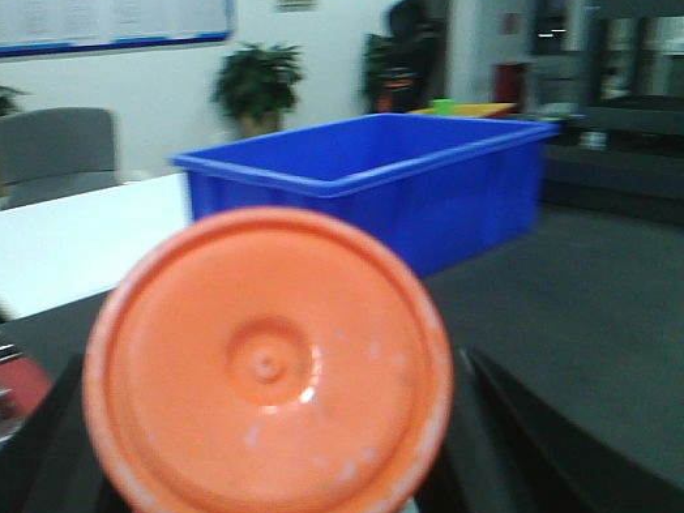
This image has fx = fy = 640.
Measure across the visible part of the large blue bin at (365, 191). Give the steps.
Real size ≈ 54.0 cm
Opposite edges: (188, 181), (536, 201)
Size in pixels = √((536 − 188)² + (201 − 181)²) = 349 px
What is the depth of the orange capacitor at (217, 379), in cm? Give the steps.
Real size ≈ 5.3 cm
Opposite edges: (85, 379), (450, 379)
Size in pixels = 450 − 85 = 365 px
Distance from the camera = focal length × real size ÷ size in pixels = 640 × 5.3 ÷ 365 = 9.3 cm
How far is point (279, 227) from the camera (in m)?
0.110
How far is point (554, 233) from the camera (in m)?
1.023
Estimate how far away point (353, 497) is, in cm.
8.5
